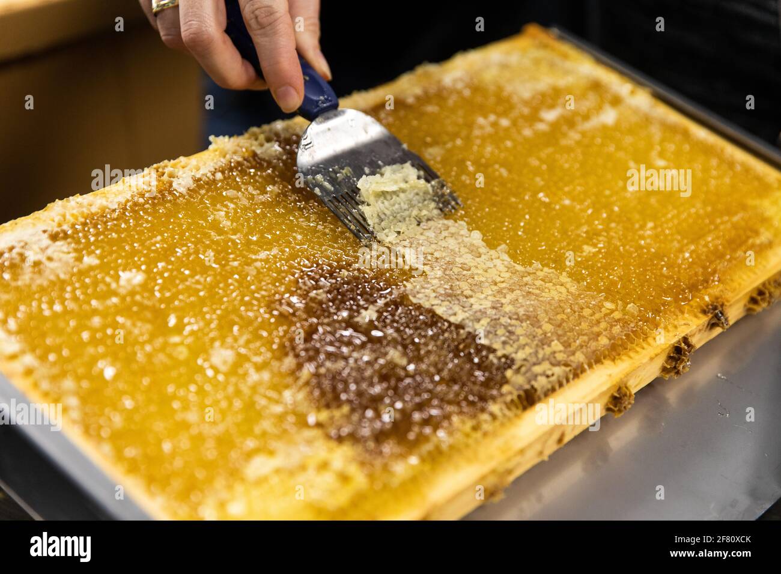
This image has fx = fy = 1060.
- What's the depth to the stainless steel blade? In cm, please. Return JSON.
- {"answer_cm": 57.3}
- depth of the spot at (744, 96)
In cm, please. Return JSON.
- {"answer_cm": 74.8}
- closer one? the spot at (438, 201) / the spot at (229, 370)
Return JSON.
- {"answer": "spot at (229, 370)"}
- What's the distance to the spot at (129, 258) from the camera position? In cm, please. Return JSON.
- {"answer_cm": 52.5}
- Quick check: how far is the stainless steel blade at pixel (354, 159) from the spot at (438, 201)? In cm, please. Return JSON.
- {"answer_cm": 5.1}
